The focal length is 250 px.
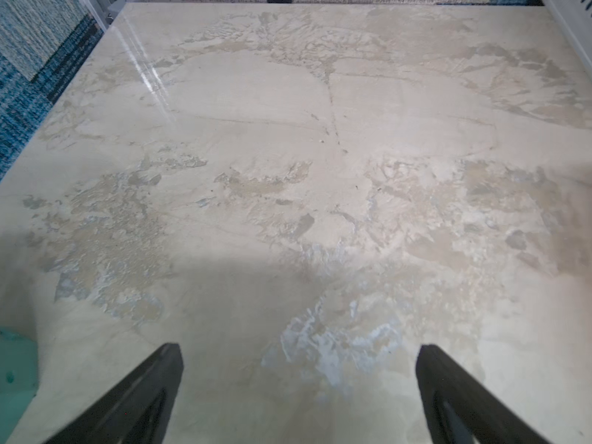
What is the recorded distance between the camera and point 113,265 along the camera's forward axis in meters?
0.167

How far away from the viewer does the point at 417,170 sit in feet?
0.615

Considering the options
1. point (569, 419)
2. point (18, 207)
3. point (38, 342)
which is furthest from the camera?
point (18, 207)

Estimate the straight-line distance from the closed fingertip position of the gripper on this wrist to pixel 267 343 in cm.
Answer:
5.1

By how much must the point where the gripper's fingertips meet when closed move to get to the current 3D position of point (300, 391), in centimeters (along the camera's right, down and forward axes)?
(0.0, 3.4, 3.5)

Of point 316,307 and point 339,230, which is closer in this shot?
point 316,307

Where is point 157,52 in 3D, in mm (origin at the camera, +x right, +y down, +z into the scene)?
(-154, -176, 276)

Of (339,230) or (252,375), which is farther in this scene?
(339,230)

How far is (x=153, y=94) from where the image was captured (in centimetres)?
24.4

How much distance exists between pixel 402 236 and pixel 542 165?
13.3 cm

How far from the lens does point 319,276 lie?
15.6cm

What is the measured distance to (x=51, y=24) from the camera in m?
0.282

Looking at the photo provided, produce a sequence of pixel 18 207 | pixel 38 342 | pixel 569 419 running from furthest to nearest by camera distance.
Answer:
pixel 18 207
pixel 38 342
pixel 569 419

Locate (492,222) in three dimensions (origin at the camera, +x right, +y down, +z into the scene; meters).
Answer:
(0.138, 0.000, 0.171)

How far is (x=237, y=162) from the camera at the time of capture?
0.198 m

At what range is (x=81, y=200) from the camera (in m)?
0.191

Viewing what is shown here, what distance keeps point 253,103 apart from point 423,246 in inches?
7.25

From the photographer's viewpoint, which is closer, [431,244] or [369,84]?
[431,244]

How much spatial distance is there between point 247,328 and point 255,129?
0.489 ft

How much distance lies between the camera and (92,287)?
16.2 centimetres

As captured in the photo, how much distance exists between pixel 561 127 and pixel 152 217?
1.100ft

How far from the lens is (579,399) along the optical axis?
0.126 metres

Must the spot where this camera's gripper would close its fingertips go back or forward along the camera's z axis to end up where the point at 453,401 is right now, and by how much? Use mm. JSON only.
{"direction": "back", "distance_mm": 18}

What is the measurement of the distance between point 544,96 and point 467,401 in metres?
0.277

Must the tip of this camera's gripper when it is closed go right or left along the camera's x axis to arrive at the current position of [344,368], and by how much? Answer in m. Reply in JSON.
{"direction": "right", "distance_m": 0.024}

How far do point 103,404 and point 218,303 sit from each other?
87mm

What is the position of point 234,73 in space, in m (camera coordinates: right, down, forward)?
(-0.062, -0.142, 0.251)
